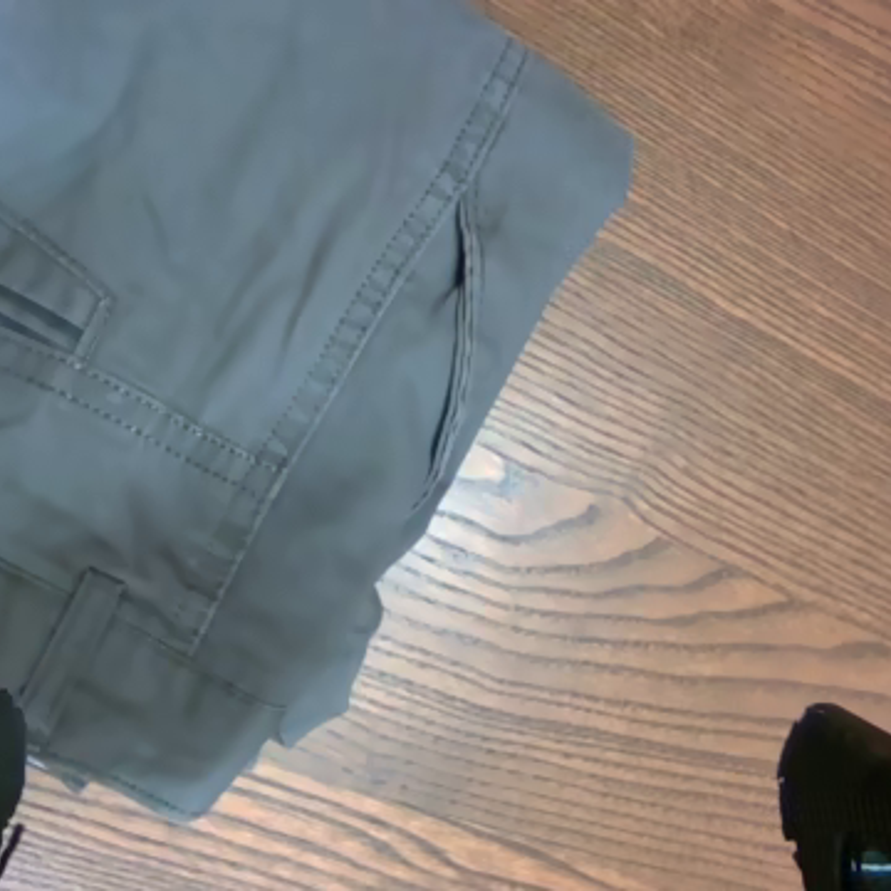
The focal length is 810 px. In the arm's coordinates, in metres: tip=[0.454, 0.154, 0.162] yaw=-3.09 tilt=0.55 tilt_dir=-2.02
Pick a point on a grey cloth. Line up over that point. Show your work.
Grey cloth: at (90, 271)
Going straight down, the gripper lands at: (271, 581)
Offset right in the picture ≈ -0.048 m
Offset up in the picture ≈ 0.083 m
Picture right, in the arm's axes = (cos(yaw), sin(yaw)) = (cos(-3.09), sin(-3.09)) = (-0.999, -0.052)
Picture up, in the arm's axes = (-sin(yaw), cos(yaw)) = (0.052, -0.999)
Move = offset right * picture right + offset up * picture up = -0.048 * (-0.999, -0.052) + 0.083 * (0.052, -0.999) = (0.052, -0.080) m
New position = tip + move = (0.454, 0.154) + (0.052, -0.080) = (0.506, 0.074) m
Distance to move = sqrt(0.052^2 + (-0.080)^2) = 0.095 m
Lined up already (within 0.02 m)? 0.095 >= 0.02, so no
